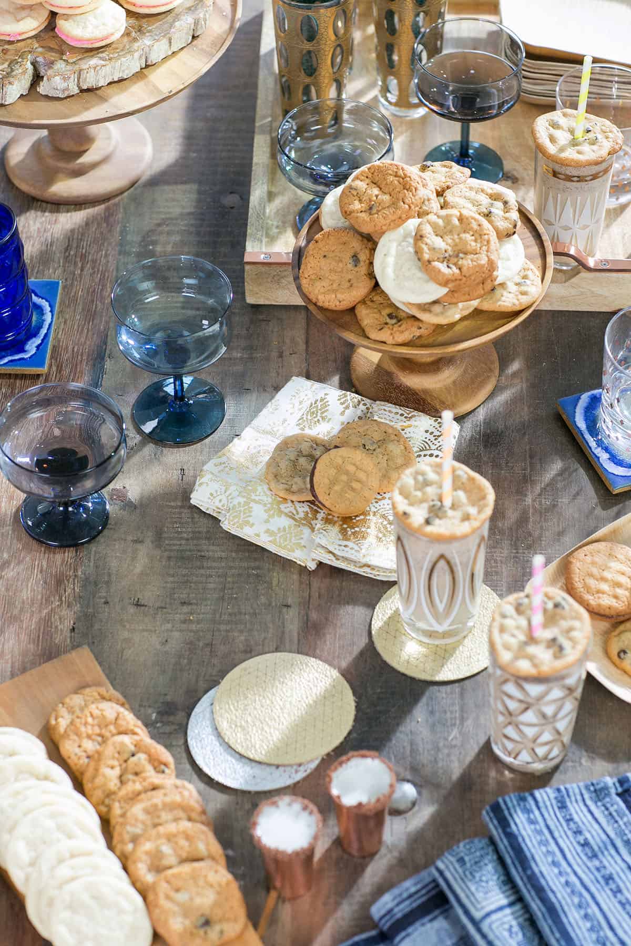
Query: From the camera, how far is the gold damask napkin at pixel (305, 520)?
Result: Roughly 1.3 m.
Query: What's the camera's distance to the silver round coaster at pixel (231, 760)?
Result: Roughly 1.2 m.
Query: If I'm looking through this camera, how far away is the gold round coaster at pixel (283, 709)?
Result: Roughly 1.2 m.
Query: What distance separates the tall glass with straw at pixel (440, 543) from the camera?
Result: Roughly 1.2 m.
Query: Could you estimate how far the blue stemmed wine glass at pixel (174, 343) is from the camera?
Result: Roughly 1.3 m.
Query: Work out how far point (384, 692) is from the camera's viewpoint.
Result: Roughly 1.2 m.
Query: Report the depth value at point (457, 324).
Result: Roughly 1.3 m.
